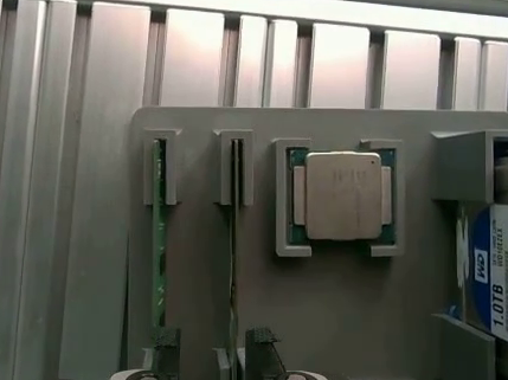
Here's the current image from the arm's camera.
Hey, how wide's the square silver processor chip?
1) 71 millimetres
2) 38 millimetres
2
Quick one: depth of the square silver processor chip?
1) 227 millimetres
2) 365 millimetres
1
